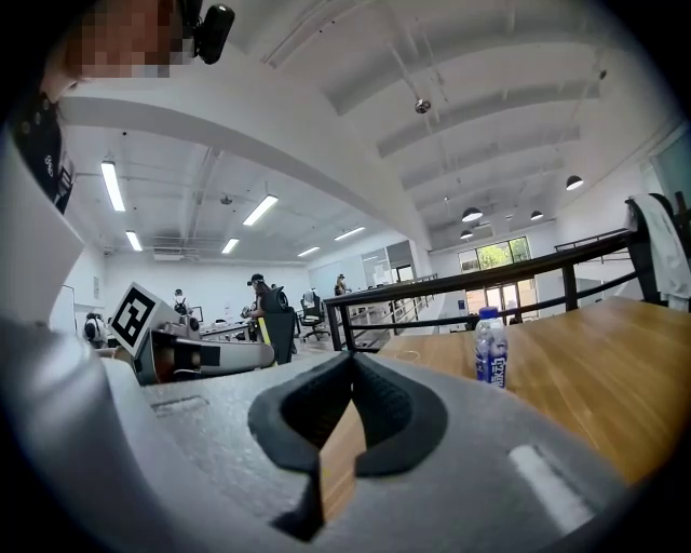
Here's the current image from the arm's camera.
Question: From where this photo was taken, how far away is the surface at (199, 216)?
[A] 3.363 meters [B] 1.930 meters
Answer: A

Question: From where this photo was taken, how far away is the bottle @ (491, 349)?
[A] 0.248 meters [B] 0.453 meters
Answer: A

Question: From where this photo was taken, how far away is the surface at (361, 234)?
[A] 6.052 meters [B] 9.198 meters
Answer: A

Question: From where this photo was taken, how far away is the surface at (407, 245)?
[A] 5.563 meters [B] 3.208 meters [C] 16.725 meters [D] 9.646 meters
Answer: A

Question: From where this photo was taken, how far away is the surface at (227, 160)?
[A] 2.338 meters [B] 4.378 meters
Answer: A

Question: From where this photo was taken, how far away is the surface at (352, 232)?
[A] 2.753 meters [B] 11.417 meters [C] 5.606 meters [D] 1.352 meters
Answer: C

